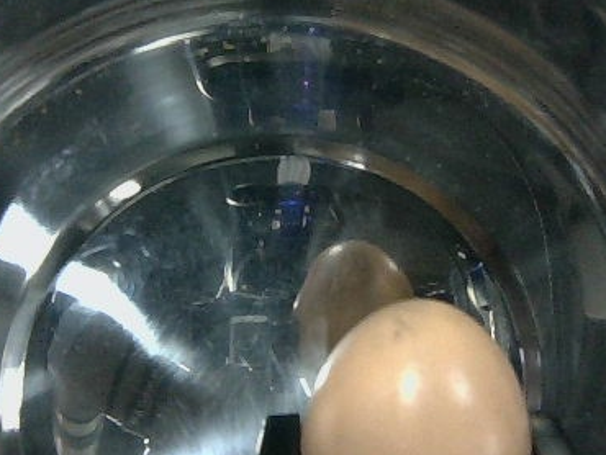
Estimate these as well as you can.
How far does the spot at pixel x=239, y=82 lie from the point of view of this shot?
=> about 18 centimeters
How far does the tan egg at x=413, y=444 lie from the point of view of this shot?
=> about 13 centimeters
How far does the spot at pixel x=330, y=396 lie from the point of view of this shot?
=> about 13 centimeters
